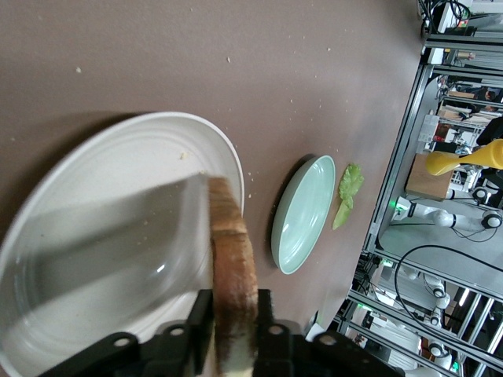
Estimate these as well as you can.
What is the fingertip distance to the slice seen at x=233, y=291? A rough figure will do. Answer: approximately 0.03 m
